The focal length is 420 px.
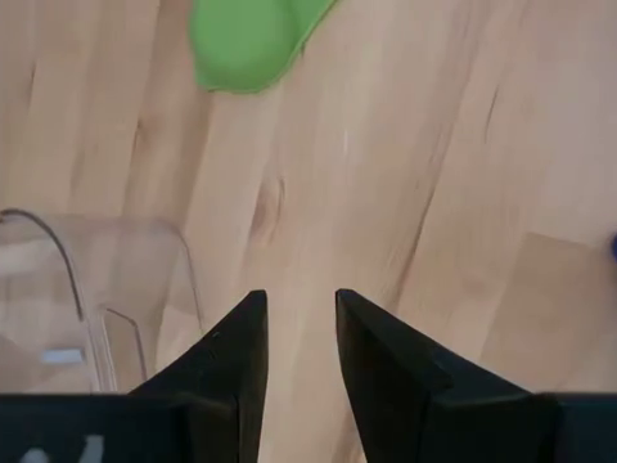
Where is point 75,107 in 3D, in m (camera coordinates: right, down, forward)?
(-0.159, -0.085, 0.269)

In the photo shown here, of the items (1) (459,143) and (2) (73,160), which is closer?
(1) (459,143)

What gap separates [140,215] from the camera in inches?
10.44

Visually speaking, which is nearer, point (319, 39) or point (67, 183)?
point (319, 39)

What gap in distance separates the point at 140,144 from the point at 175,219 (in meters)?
0.053

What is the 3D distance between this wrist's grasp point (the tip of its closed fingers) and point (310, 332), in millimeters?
143

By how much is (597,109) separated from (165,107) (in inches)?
8.93

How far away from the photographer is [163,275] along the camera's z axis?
0.871ft

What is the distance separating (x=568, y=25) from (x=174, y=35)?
0.206m

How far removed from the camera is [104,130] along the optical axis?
0.871 feet

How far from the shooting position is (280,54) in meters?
0.222

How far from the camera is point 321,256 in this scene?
24.1 centimetres

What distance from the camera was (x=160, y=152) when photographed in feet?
0.844

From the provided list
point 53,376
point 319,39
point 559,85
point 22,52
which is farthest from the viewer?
point 53,376

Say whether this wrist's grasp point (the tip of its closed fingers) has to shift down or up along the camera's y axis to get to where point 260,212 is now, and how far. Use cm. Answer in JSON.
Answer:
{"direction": "up", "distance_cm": 3.0}

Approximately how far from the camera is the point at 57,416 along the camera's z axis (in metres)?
0.033

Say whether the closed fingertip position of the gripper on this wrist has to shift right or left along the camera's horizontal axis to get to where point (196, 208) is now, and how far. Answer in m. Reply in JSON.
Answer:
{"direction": "left", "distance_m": 0.069}

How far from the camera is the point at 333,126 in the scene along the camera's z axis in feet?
0.760

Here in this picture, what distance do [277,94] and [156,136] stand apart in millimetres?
83

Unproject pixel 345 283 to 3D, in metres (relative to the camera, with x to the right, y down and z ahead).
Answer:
(0.020, 0.029, 0.239)

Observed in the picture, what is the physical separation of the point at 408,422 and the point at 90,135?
0.275 m

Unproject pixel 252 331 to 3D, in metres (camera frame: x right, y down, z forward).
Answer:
(-0.011, 0.019, 0.079)

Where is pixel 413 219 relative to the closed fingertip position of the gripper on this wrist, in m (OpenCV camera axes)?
(0.056, -0.025, 0.118)

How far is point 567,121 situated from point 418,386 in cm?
19.2

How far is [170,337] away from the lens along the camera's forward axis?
0.269 metres

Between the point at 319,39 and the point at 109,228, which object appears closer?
the point at 319,39

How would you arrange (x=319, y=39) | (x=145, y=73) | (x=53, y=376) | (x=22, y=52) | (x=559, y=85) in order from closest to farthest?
(x=559, y=85) < (x=319, y=39) < (x=145, y=73) < (x=22, y=52) < (x=53, y=376)
